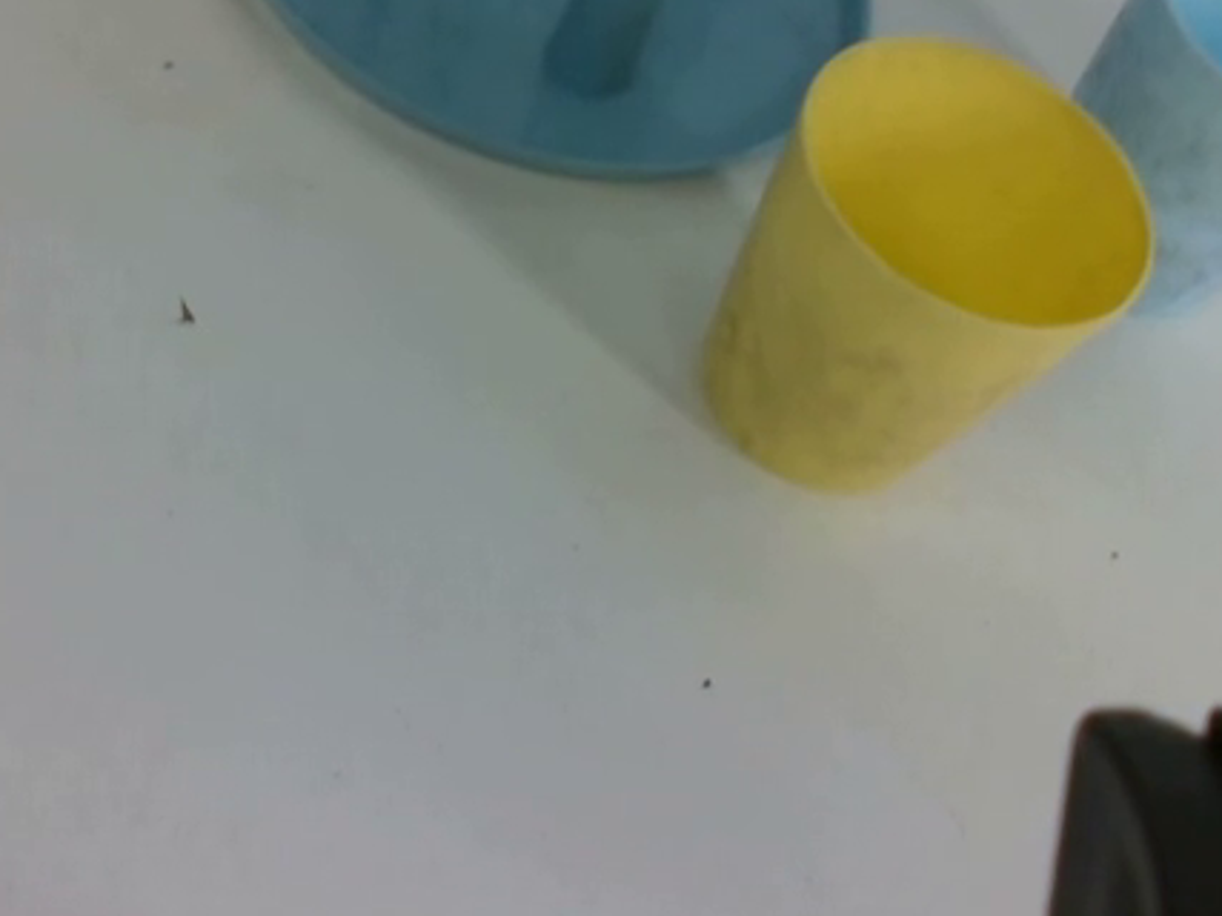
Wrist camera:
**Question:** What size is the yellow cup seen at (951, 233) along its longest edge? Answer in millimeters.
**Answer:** 100

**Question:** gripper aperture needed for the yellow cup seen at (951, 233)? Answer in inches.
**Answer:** 2.7

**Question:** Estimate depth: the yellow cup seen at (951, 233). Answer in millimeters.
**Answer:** 402

